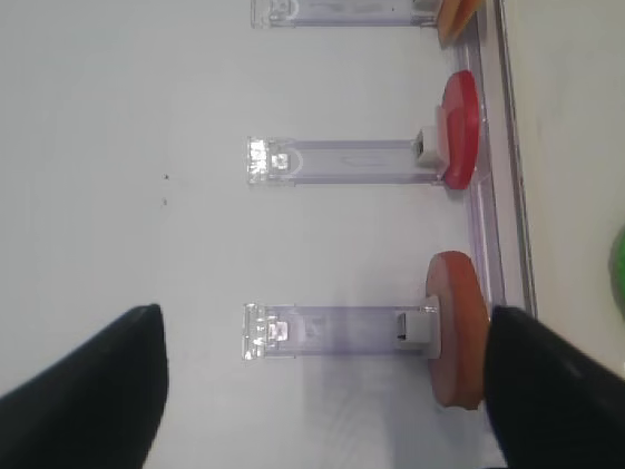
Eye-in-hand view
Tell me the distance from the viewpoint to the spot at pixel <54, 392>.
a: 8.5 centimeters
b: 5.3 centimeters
a

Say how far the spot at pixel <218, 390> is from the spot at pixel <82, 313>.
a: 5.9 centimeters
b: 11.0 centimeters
b

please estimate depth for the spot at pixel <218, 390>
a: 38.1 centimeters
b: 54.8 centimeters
a

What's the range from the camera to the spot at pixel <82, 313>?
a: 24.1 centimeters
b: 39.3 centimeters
b

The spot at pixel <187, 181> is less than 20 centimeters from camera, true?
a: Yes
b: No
b

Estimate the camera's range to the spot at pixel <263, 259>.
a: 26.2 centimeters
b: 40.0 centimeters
b

